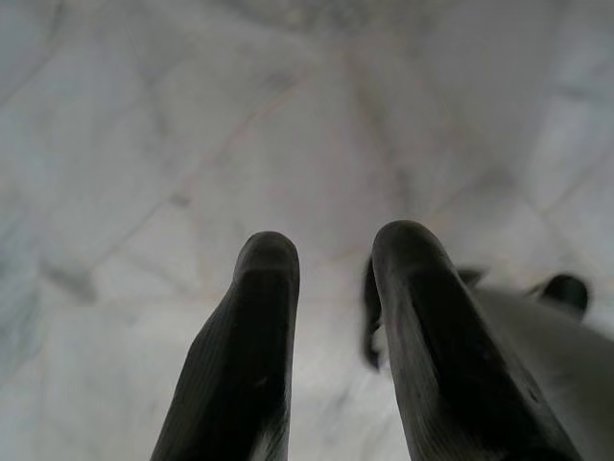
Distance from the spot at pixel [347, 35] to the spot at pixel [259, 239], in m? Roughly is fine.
0.63 meters.
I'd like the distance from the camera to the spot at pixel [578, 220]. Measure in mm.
611 millimeters.
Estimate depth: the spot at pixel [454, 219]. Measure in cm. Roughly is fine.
62 centimeters.
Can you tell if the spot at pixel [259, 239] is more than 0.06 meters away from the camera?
Yes.
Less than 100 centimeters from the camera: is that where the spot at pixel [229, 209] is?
Yes.
